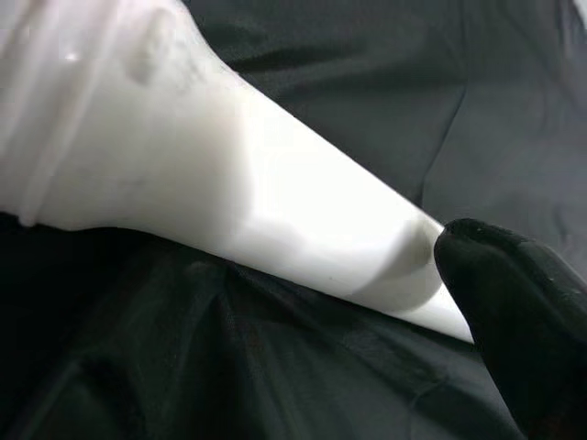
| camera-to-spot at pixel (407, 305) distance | 10.5 cm. |
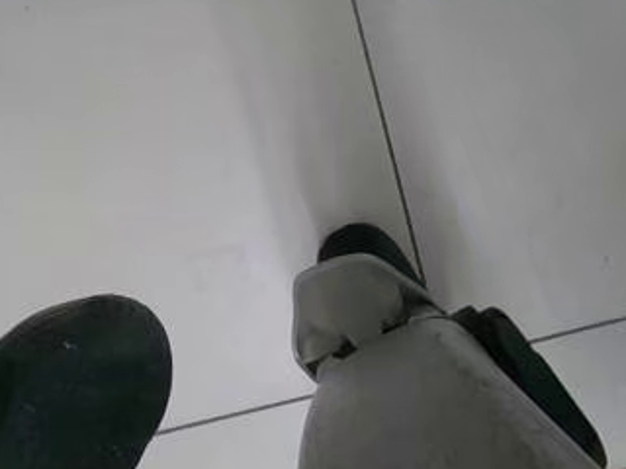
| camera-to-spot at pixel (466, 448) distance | 14.8 cm. |
